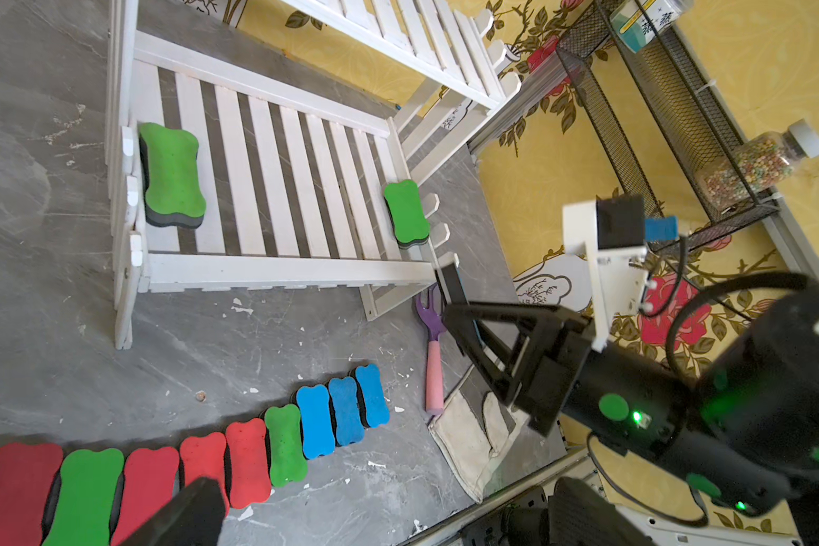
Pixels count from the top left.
Measure how far the green eraser seen at (174, 200) sits above or below the gripper's centerline in the wrist view. (Unit: cm) Digits only. Count down as positive.

-3.4

Where is the pink handle seen at (434, 365) left-right relative to the gripper fingers, and how far (cm)? Digits only. Use signs: + is right.

7.9

how far sideways is the green eraser seen at (174, 200) from the tool tip
(Unit: cm) Digits only. Count right as positive.

-14.4

Forward gap along the gripper's axis between gripper tips and the green eraser seen at (174, 200) (cm)? Digits only.

18.5

Say the depth of the pink handle seen at (434, 365). (Unit: cm) Digits only.

53.0

